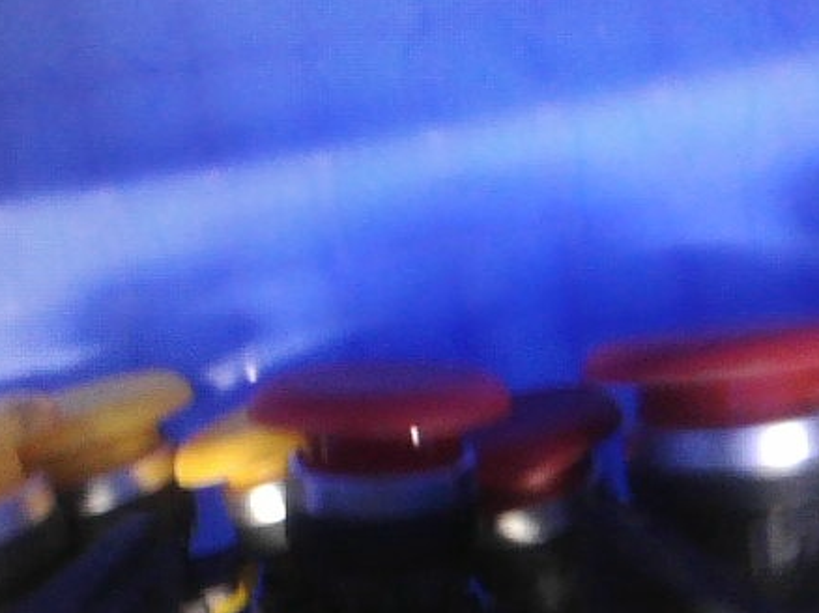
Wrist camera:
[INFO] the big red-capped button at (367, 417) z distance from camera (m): 0.12
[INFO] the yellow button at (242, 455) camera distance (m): 0.15
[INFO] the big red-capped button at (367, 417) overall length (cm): 3
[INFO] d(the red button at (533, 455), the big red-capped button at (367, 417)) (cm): 4
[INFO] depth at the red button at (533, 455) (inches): 6
